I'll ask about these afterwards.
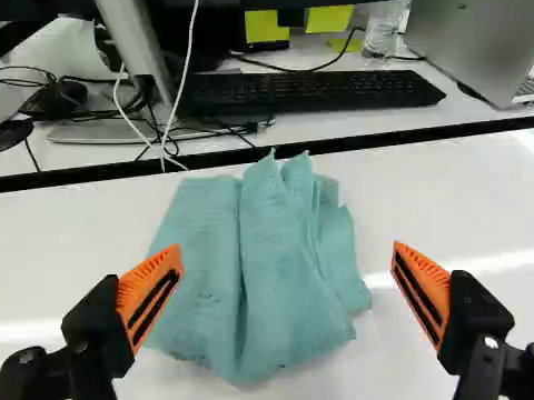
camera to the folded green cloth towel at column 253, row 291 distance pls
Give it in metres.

0.225

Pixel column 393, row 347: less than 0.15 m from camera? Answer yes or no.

No.

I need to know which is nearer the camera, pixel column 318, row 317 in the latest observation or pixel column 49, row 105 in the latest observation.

pixel column 318, row 317 in the latest observation

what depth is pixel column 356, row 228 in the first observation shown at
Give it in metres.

0.291

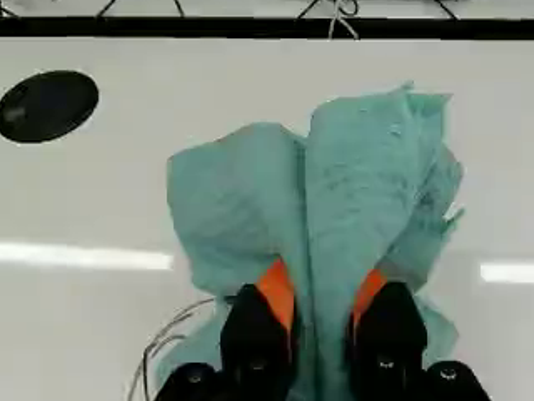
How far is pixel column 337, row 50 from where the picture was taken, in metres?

0.391

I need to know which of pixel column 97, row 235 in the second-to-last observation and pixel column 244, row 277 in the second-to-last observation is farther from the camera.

pixel column 97, row 235 in the second-to-last observation

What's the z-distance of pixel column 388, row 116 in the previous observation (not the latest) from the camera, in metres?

0.418

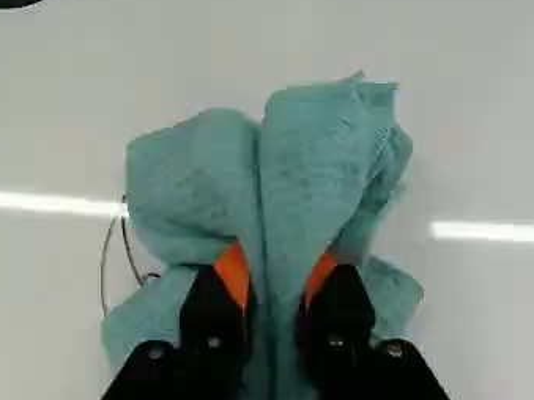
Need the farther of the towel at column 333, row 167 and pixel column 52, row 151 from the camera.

pixel column 52, row 151

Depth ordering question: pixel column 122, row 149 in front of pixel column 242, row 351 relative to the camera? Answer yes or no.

No.

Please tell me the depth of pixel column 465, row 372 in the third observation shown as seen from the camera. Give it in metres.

0.182

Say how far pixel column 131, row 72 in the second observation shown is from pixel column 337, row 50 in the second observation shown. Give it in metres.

0.200

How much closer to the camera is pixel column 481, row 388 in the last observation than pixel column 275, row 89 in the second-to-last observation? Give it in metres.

0.192

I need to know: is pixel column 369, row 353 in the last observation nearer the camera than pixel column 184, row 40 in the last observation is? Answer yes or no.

Yes.

